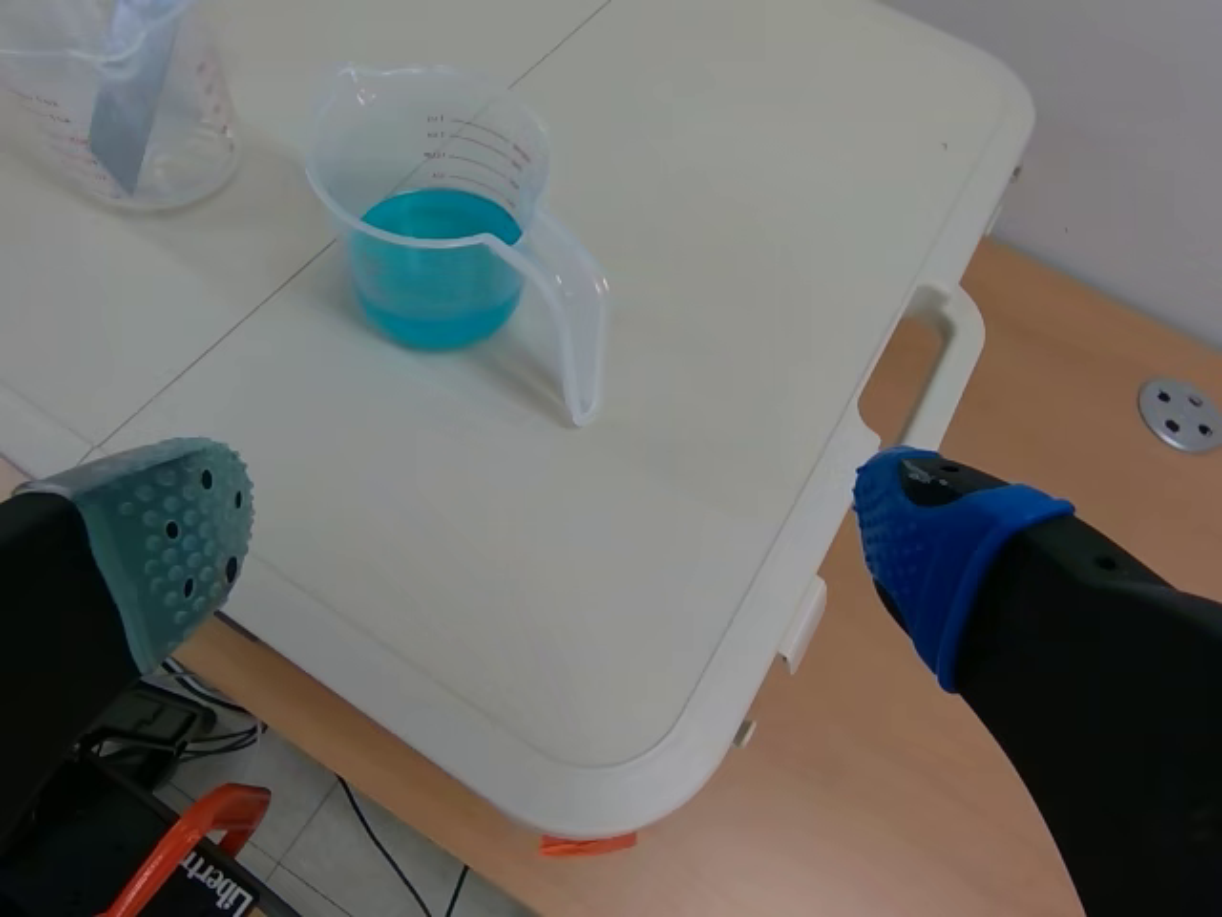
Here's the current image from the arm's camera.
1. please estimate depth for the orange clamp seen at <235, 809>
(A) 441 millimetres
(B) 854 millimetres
A
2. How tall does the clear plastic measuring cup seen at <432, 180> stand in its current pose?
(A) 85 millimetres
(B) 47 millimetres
A
